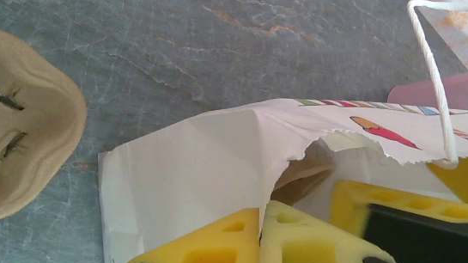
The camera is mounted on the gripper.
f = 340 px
Q: Am I, at my fingertips, closer than 10 cm to the brown cup carrier near (38, 104)? (Y/N)
A: N.
